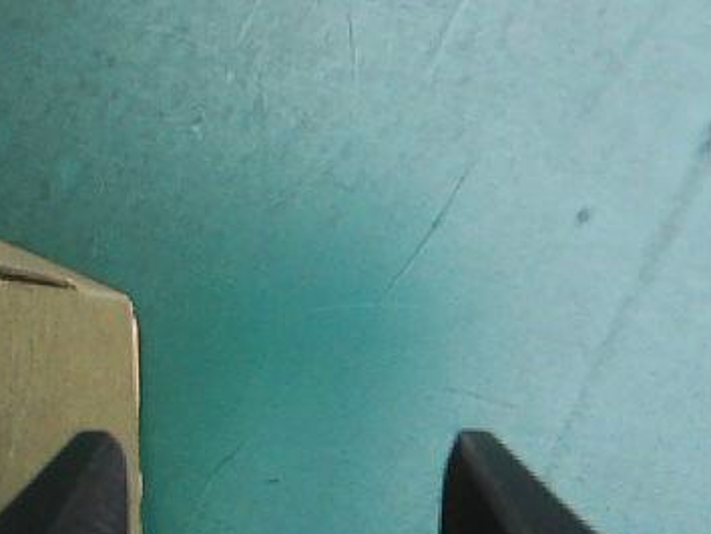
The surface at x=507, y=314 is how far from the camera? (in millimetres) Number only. 264
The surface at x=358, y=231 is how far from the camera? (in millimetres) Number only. 262
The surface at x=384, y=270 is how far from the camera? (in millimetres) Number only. 262
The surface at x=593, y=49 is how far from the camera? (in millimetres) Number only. 260
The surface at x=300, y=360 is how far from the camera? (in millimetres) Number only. 263
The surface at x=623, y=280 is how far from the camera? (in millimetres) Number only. 264
